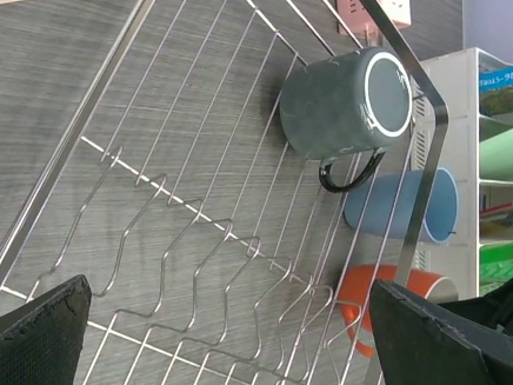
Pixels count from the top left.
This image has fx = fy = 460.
[request] Rotate the picture so its right edge becomes the top. Is the dark grey mug near (x=344, y=103) now below or above the orange mug near (x=430, y=285)?
[reply] below
[request] If someone said the dark grey mug near (x=344, y=103) is to the right of the orange mug near (x=430, y=285) in this photo, would they be right?
[reply] no
[request] When a scanner sweeps this picture from top to bottom, does it reach the dark grey mug near (x=344, y=103) later than the orange mug near (x=430, y=285)?
[reply] no
